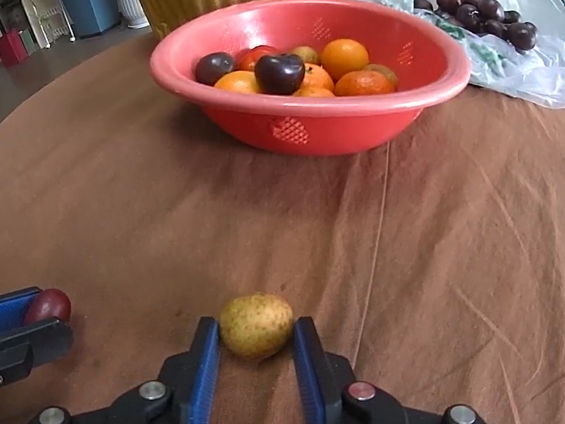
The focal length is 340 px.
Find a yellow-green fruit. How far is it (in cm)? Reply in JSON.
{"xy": [255, 323], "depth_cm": 11.3}
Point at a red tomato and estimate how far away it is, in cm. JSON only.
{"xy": [246, 60], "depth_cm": 20.7}
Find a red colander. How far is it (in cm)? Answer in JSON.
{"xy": [430, 65], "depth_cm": 17.8}
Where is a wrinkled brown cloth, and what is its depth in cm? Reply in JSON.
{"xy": [489, 260], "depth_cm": 14.0}
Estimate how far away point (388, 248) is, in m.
0.15
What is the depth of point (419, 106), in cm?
12.2
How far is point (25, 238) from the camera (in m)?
0.18
